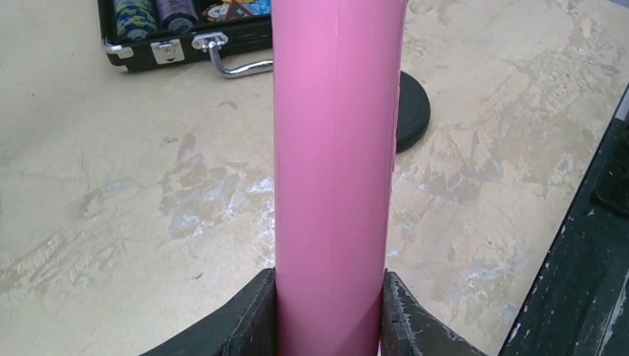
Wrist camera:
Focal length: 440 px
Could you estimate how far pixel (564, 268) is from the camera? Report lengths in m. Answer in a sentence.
Measured from the camera, pixel (564, 268) is 0.344 metres away.
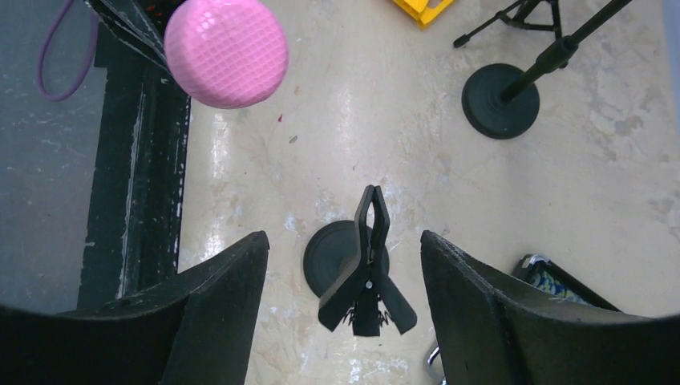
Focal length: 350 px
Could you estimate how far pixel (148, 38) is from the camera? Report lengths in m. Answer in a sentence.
Measured from the camera, pixel (148, 38) is 0.223 metres away.
